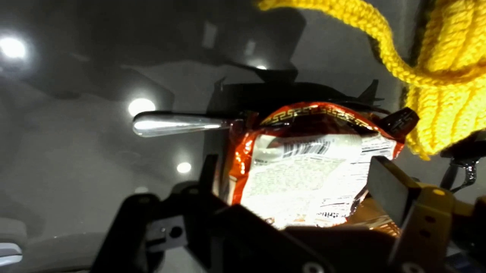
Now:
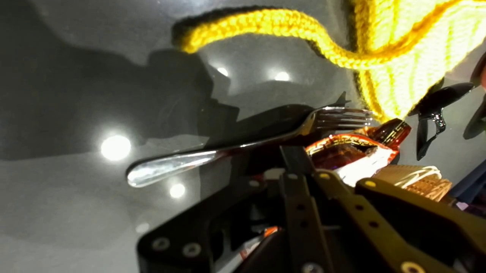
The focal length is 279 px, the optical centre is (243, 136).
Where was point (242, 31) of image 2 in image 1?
[314, 6]
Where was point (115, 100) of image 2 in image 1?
[181, 32]
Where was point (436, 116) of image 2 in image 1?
[469, 168]
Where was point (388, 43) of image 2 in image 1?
[448, 68]
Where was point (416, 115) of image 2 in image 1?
[448, 159]
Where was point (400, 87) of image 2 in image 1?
[444, 119]
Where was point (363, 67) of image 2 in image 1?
[416, 83]
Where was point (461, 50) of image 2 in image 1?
out of view
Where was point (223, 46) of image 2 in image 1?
[293, 16]
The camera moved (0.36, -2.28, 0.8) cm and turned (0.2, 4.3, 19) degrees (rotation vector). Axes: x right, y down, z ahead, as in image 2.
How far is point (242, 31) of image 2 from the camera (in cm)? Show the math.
In image 1: (314, 6)
Lens distortion: small
With the camera's turn undone = (314, 6) rotated by (-0.2, -4.3, -19) degrees = (247, -4)
Shift in y = -4 − 31 = -35 px
Pixels from centre = -4 − 136 = -140 px
Depth = (focal length × move down − pixels from centre × move ahead) ÷ shift = (279 × (-2.28) − (-140) × 0.8) ÷ (-35) = (-636.12 − (-112)) ÷ (-35) = -524.12 ÷ (-35) = 15.0 cm
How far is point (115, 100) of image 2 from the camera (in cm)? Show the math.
In image 1: (181, 32)
Lens distortion: small
With the camera's turn undone = (181, 32) rotated by (-0.2, -4.3, -19) degrees = (128, 61)
Shift in y = 61 − 100 = -39 px
Pixels from centre = 61 − 136 = -75 px
Depth = (focal length × move down − pixels from centre × move ahead) ÷ shift = (279 × (-2.28) − (-75) × 0.8) ÷ (-39) = (-636.12 − (-60)) ÷ (-39) = -576.12 ÷ (-39) = 14.8 cm
